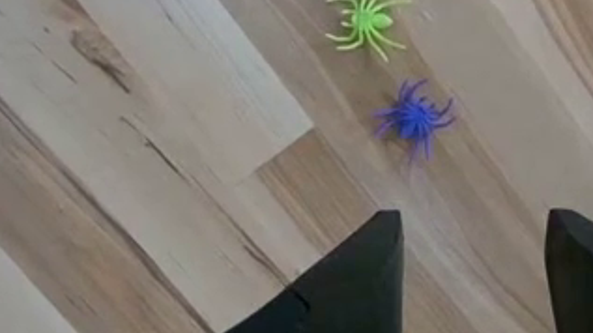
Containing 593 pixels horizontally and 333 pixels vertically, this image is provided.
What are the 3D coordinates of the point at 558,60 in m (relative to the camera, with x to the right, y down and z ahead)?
(0.109, -0.044, 0.236)

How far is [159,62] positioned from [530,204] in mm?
164

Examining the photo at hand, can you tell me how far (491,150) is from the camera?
9.70 inches

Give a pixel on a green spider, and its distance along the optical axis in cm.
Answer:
(369, 17), 24.3 cm

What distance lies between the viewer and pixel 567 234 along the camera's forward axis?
88 millimetres

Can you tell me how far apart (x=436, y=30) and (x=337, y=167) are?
7.0cm

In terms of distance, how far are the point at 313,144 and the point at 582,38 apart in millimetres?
121

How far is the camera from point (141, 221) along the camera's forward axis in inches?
10.64

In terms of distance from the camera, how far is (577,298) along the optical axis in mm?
84

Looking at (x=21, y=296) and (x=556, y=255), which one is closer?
(x=556, y=255)

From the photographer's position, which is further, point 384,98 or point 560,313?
point 384,98

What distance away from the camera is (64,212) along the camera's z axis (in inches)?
10.76

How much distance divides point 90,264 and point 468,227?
0.158 m

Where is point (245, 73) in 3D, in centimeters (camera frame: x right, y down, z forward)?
(-1.9, -3.8, 25.4)

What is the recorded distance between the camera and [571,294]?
0.087 m

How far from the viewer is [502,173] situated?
0.812 ft

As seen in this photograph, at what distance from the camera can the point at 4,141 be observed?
27.1 centimetres

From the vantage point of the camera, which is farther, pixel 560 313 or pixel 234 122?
pixel 234 122
